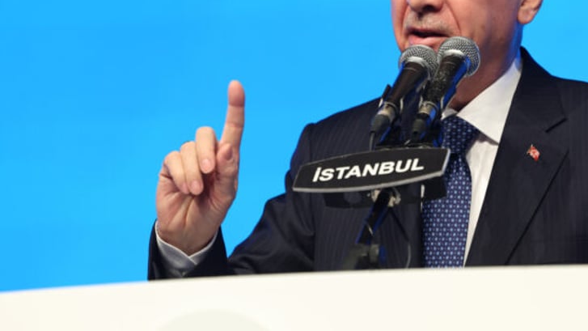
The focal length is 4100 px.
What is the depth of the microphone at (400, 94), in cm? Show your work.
Edge pixels: (435, 51), (370, 142)
True size parallel to the image plane ≈ 14.1 cm
Apparent size = √((435 - 370)² + (142 - 51)²) = 112 px
Distance from the camera = focal length · true size / apparent size = 4100 · 14.1 / 112 = 516.2 cm
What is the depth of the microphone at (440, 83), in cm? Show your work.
Edge pixels: (466, 37), (425, 142)
True size parallel to the image plane ≈ 14.2 cm
Apparent size = √((466 - 425)² + (142 - 37)²) = 113 px
Distance from the camera = focal length · true size / apparent size = 4100 · 14.2 / 113 = 515.2 cm
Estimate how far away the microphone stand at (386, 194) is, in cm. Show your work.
Edge pixels: (379, 113), (379, 268)
True size parallel to the image plane ≈ 18.9 cm
Apparent size = 268 - 113 = 155 px
Distance from the camera = focal length · true size / apparent size = 4100 · 18.9 / 155 = 499.9 cm
